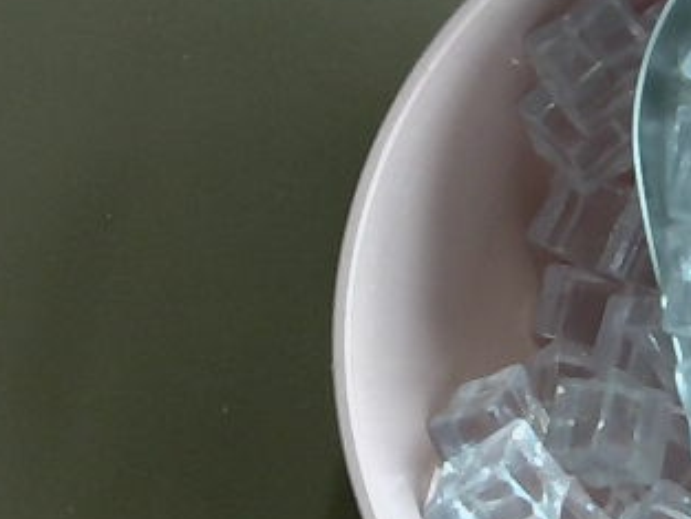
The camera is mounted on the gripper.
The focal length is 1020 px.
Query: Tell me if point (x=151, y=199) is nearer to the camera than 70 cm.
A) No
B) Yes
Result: B
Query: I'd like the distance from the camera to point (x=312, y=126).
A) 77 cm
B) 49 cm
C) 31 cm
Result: C
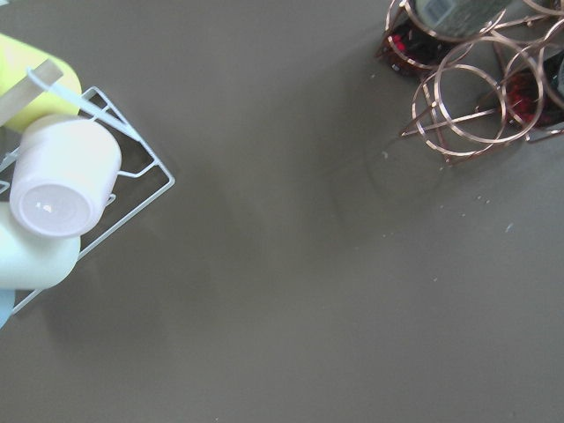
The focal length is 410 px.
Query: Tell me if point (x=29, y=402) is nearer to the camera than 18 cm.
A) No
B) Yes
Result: A
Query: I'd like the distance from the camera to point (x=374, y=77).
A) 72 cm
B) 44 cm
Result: B
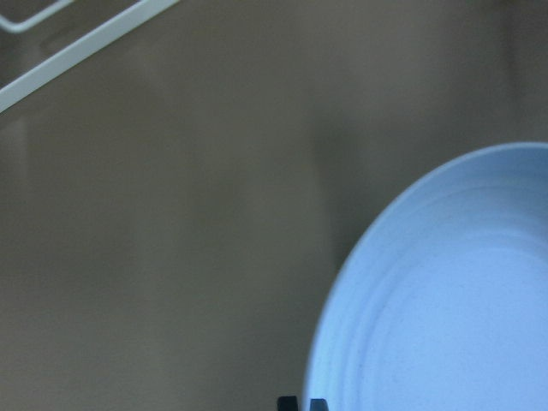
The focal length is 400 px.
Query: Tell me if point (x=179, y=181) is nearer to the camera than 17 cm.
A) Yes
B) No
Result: B
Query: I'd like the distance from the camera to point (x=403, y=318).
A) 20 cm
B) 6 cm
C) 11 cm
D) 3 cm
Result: A
